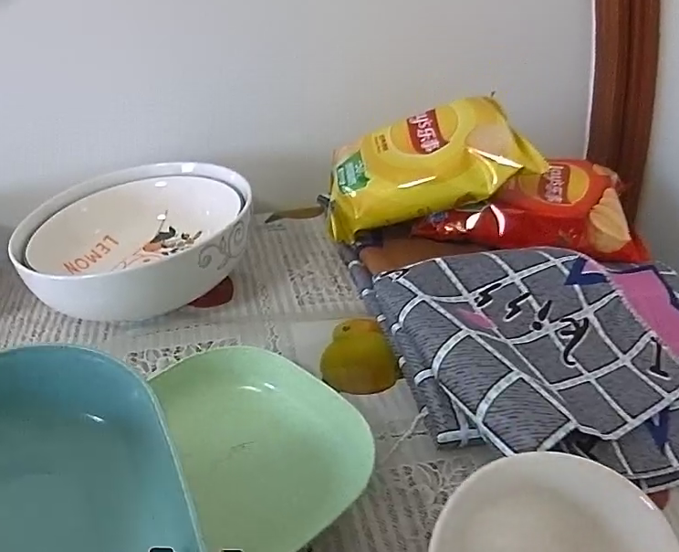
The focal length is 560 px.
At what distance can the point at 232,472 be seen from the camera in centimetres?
29.0

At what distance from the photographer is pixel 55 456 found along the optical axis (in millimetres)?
140

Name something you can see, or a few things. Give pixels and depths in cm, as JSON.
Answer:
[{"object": "green plate", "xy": [267, 440], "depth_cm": 30.8}, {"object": "checked cloth", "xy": [578, 339], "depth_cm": 35.0}]

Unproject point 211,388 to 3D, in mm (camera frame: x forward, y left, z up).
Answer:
(333, 78, -69)

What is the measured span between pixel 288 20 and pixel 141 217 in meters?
0.233

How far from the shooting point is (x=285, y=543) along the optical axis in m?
0.251

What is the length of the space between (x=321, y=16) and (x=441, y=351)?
0.349m

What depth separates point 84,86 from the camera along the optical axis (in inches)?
18.31

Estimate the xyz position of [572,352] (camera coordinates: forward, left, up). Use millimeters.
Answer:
(341, -152, -39)

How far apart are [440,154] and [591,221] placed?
0.431ft

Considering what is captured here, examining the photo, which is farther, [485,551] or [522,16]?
[522,16]

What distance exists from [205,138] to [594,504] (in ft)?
1.465

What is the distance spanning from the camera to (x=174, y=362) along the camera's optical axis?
354mm

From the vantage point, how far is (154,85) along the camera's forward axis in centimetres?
48.6

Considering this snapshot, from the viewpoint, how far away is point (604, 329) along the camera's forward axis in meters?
0.357

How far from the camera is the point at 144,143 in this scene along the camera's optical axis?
1.668ft

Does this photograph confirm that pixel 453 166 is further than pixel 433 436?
Yes
